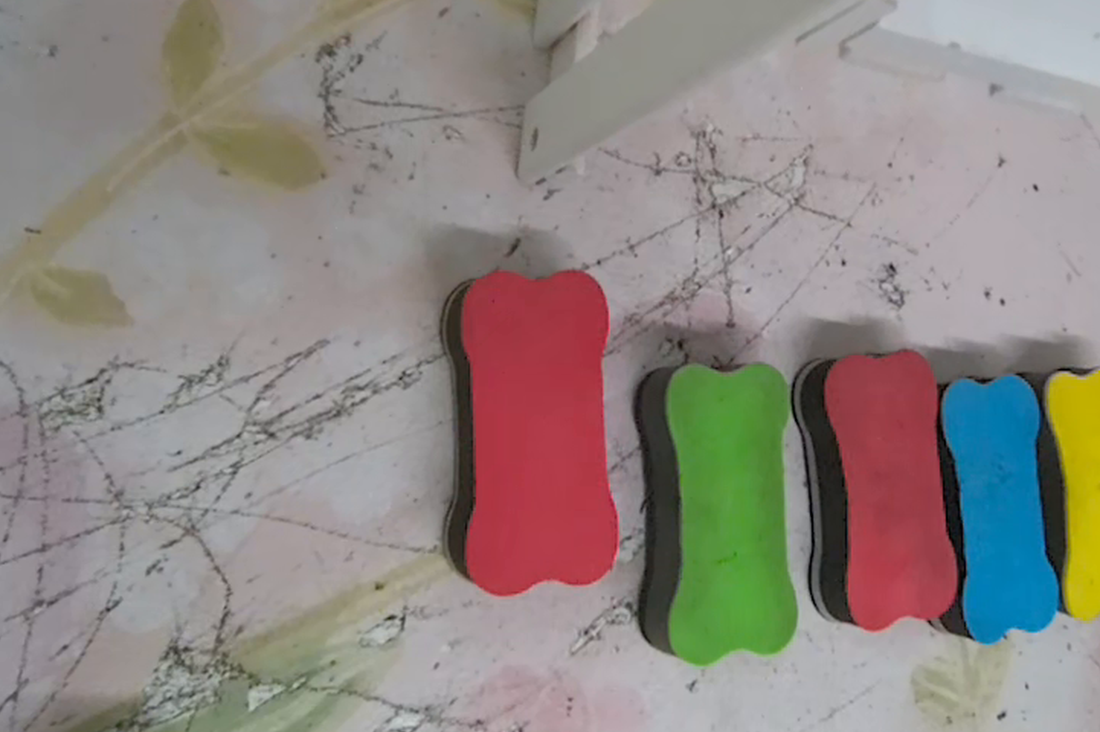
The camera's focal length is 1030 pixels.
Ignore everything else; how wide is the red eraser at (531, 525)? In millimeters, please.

Somewhere near 34 mm.

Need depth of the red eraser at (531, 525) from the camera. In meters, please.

It's roughly 0.242 m from the lens.

